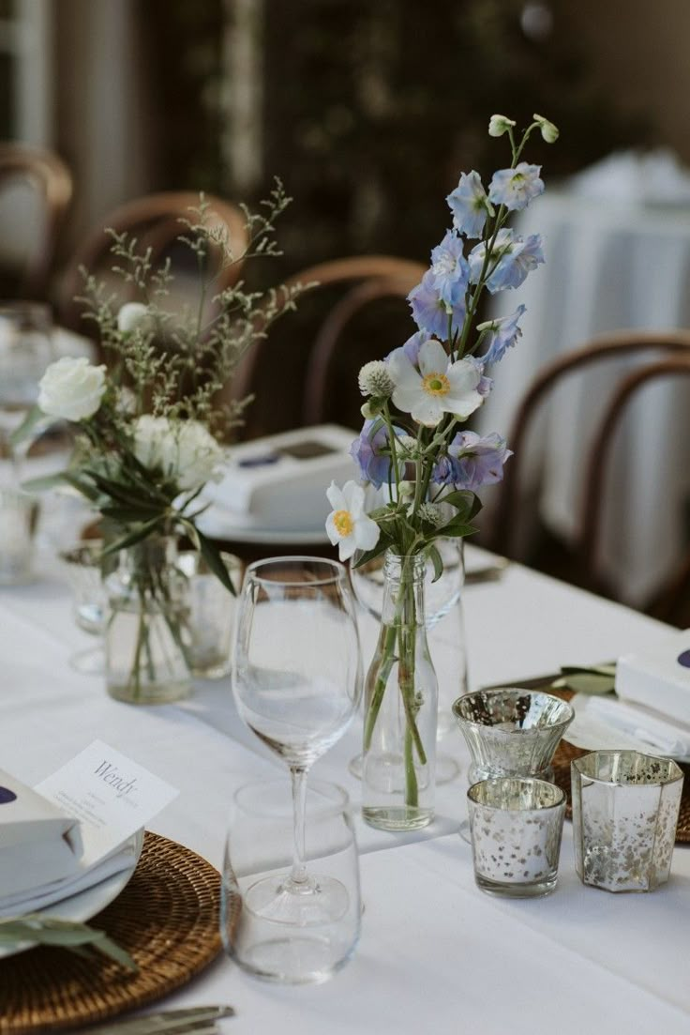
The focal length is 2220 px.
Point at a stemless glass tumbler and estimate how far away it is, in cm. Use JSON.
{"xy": [269, 867], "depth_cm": 131.7}
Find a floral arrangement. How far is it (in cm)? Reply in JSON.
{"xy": [440, 410], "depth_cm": 142.3}
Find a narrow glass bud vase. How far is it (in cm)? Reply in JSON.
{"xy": [399, 706], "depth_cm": 150.7}
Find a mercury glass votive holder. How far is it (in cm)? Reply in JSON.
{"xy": [625, 819], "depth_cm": 139.5}
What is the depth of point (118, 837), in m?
1.38
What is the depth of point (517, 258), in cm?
142.3
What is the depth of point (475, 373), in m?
1.42
